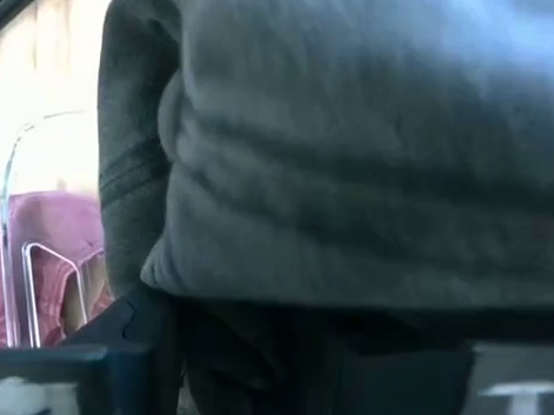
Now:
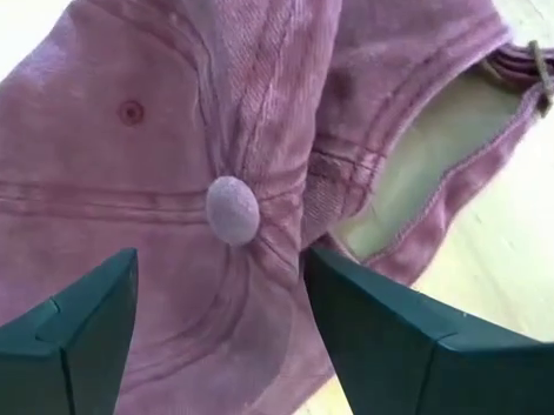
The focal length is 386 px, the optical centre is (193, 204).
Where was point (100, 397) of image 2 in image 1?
on the gripper
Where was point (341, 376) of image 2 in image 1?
on the gripper
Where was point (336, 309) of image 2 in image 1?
on the gripper
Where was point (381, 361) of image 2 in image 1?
on the gripper
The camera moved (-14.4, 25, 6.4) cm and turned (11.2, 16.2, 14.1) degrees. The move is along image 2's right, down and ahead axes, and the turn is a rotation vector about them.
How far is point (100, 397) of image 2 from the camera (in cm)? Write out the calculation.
Match in image 1: it moves with the camera, so can't triangulate
Estimated depth ≈ 7.3 cm
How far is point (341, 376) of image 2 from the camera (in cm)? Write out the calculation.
Match in image 1: it moves with the camera, so can't triangulate
Estimated depth ≈ 9.2 cm
